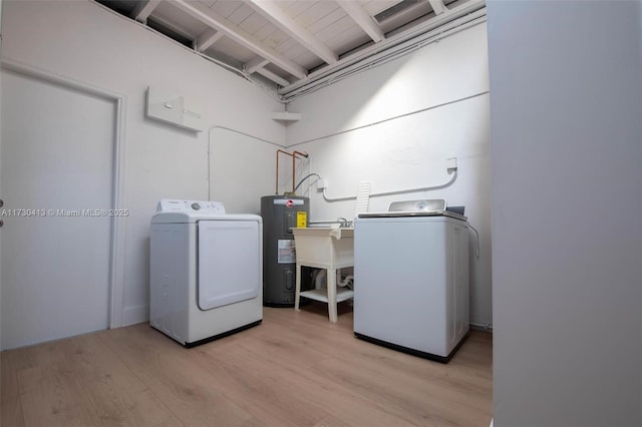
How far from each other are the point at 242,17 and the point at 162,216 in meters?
1.78

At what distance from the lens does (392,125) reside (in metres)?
2.40

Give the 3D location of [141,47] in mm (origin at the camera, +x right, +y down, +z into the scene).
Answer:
(-1464, -1357, 2096)

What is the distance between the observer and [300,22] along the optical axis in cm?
222

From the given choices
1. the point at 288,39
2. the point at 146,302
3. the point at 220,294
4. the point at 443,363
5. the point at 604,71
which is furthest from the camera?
the point at 288,39

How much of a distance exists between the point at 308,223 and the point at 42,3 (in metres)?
2.44

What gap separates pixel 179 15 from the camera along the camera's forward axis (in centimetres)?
219

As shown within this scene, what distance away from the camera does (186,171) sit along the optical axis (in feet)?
7.64

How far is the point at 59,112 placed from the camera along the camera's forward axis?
1.74 meters

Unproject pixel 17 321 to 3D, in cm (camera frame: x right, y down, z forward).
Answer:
(-184, 65, 156)

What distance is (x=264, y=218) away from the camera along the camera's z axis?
2.56 m

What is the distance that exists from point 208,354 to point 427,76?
2.63 metres

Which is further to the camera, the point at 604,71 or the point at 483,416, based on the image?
the point at 483,416

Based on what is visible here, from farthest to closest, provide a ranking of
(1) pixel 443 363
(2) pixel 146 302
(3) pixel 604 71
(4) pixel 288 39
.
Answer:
1. (4) pixel 288 39
2. (2) pixel 146 302
3. (1) pixel 443 363
4. (3) pixel 604 71

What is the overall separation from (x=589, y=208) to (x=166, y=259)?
81.4 inches

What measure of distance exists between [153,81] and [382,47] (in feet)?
6.72

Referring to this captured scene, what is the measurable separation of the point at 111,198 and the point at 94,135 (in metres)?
0.47

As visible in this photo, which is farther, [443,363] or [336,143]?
[336,143]

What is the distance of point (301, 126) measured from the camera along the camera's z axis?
3154mm

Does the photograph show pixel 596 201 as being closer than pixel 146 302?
Yes

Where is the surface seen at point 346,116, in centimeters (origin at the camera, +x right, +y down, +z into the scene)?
(27, -104, 274)

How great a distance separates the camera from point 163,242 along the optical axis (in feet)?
5.94

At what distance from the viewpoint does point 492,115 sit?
2.08 feet
